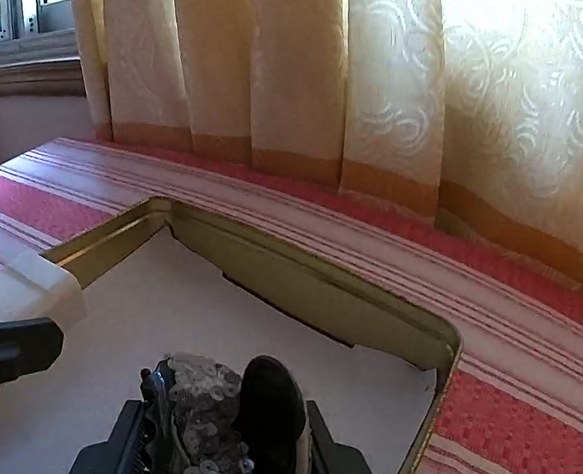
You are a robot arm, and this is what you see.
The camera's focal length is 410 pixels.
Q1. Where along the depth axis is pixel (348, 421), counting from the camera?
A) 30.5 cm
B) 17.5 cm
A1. B

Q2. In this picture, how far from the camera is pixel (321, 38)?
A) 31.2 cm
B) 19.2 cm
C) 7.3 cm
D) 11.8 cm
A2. A

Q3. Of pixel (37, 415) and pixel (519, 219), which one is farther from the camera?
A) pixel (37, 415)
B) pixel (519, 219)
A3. B

